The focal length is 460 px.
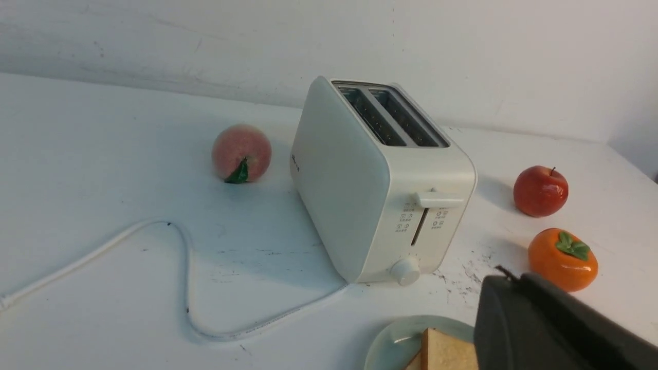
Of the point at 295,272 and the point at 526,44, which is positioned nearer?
the point at 295,272

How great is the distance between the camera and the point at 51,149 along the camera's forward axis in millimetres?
574

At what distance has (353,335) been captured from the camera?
1.521 ft

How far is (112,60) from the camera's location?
2.374ft

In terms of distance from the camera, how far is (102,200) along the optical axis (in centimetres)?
52.5

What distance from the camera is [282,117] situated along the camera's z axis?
0.803m

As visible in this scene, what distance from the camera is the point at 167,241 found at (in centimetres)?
50.0

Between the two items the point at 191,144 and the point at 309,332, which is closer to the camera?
the point at 309,332

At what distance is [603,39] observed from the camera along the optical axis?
0.920 metres

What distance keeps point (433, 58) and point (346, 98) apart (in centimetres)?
37.6

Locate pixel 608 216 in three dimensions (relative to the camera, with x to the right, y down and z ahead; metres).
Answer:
(0.488, 0.046, 0.824)

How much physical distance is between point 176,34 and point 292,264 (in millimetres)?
431

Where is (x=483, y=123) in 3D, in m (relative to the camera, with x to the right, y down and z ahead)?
(0.322, -0.143, 0.988)

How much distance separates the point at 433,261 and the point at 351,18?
0.451 m

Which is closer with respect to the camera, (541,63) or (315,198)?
(315,198)

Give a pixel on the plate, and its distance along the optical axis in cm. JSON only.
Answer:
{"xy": [393, 344], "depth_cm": 46.0}

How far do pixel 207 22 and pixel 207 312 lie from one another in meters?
0.476

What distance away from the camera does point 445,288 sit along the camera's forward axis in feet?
1.825
